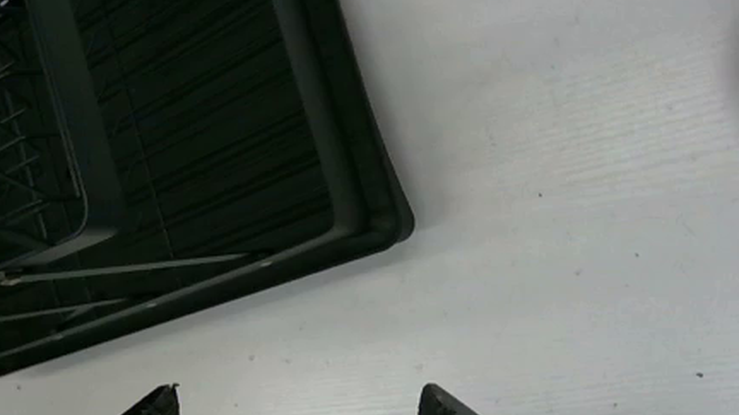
Query: Sideways distance, fingertips to the dish rack at (81, 115)?
Result: left 2.9 inches
Query: How far in front of the tool tip does the dish rack at (81, 115) sit along the tool axis, ignoring sideways offset?
Result: 4.3 inches
